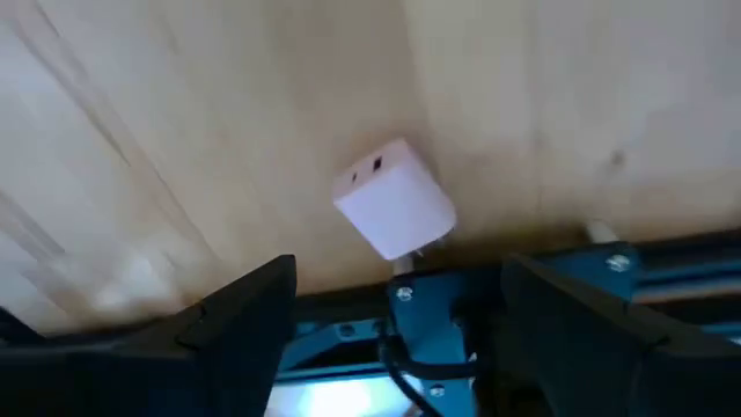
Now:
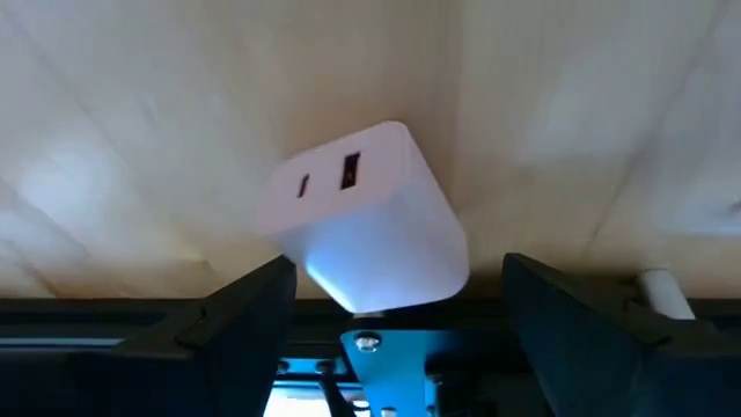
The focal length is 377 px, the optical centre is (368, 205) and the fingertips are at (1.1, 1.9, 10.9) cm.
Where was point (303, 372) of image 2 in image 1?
[362, 334]
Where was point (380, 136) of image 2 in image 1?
[392, 146]
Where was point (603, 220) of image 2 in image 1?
[540, 185]
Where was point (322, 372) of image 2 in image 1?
[378, 331]
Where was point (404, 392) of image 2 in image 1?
[440, 343]
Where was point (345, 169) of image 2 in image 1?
[375, 164]
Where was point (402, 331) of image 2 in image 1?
[428, 278]
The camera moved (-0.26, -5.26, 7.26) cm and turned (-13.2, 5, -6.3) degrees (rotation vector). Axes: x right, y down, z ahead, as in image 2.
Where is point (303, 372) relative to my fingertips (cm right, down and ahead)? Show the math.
Match in image 1: (362, 334)
Lens distortion: small
With the camera's turn undone = (362, 334) rotated by (13.2, -5, 6.3) degrees = (321, 240)
Parallax in y = 240 − 372 = -132 px
Pixels from centre = 240 − 205 = 35 px
Depth = (focal length × move down − pixels from centre × move ahead) / parallax = (377 × (-5.26) − 35 × 7.26) / (-132) = (-1983.02 − 254.1) / (-132) = -2237.12 / (-132) = 16.9 cm
Right of the camera = (x − centre x) × depth / focal length = (303 − 368) × 16.9 / 377 = -2.9 cm
Down from the camera = (y − centre y) × depth / focal length = (372 − 205) × 16.9 / 377 = 7.5 cm
From the fingertips = (right, down, depth) − fingertips = (-2.9, 7.5, 16.9) − (1.1, 1.9, 10.9) = (-4.0, 5.6, 6.0) cm
Between the fingers? no
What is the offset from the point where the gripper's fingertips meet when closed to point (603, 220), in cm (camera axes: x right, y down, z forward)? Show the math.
Match in image 1: (540, 185)
Lens distortion: small
With the camera's turn undone = (540, 185) rotated by (13.2, -5, 6.3) degrees = (512, 115)
Parallax in y = 115 − 220 = -105 px
Pixels from centre = 115 − 205 = -90 px
Depth = (focal length × move down − pixels from centre × move ahead) / parallax = (377 × (-5.26) − (-90) × 7.26) / (-105) = (-1983.02 − (-653.4)) / (-105) = -1329.62 / (-105) = 12.7 cm
Right of the camera = (x − centre x) × depth / focal length = (603 − 368) × 12.7 / 377 = 7.9 cm
Down from the camera = (y − centre y) × depth / focal length = (220 − 205) × 12.7 / 377 = 0.5 cm
From the fingertips = (right, down, depth) − fingertips = (7.9, 0.5, 12.7) − (1.1, 1.9, 10.9) = (6.8, -1.4, 1.8) cm
Between the fingers? no
